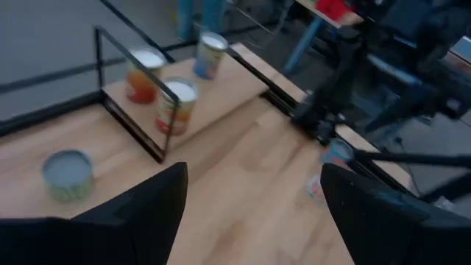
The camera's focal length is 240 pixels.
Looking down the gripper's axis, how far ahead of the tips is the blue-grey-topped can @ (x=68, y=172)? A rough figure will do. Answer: 220mm
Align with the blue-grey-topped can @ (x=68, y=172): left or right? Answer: left
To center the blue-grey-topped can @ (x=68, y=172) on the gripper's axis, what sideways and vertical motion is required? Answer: left 268mm, then down 121mm
